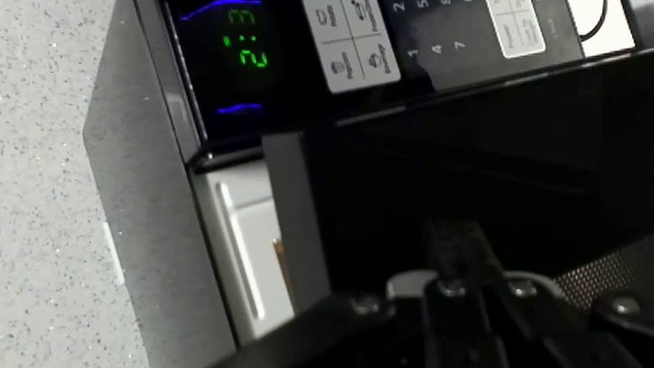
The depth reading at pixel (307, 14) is 27 cm.
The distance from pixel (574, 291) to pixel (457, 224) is 6 cm.
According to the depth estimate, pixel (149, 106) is 29 cm from the camera.
